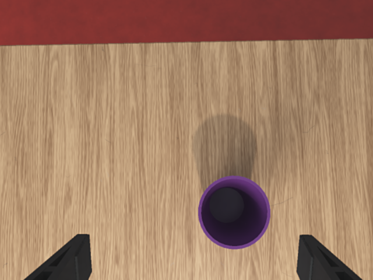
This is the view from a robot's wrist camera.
Determine the distance from the surface at (x=368, y=257) to the surface at (x=60, y=185).
(A) 39.6 cm
(B) 28.3 cm
Answer: A
Determine the distance from the cup at (x=233, y=212) to the surface at (x=173, y=260).
(A) 9.5 cm
(B) 5.3 cm
(C) 1.7 cm
(D) 3.0 cm
Answer: A
Determine the distance from the surface at (x=259, y=233) to the surface at (x=371, y=6).
(A) 131.6 cm
(B) 60.2 cm
(C) 27.5 cm
Answer: A
Determine the distance from the surface at (x=13, y=186) to the surface at (x=112, y=61).
(A) 20.2 cm
(B) 9.9 cm
Answer: A
Need depth of the cup at (x=233, y=212) from the camera.
(A) 72.4 cm
(B) 46.2 cm
Answer: B
Which is the more distant of the surface at (x=368, y=257) and the surface at (x=371, y=6)?
(A) the surface at (x=371, y=6)
(B) the surface at (x=368, y=257)
Answer: A
